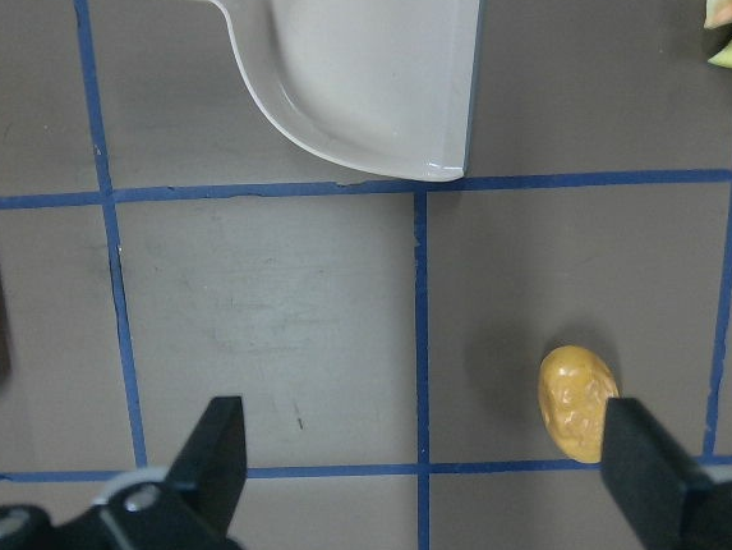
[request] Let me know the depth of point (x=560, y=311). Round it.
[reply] 46 centimetres
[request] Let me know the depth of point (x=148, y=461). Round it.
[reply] 49 centimetres
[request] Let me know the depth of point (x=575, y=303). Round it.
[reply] 46 centimetres
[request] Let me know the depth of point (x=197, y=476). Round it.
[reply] 11 centimetres
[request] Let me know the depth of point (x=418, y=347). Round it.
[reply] 47 centimetres
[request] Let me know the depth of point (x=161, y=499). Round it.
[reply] 10 centimetres
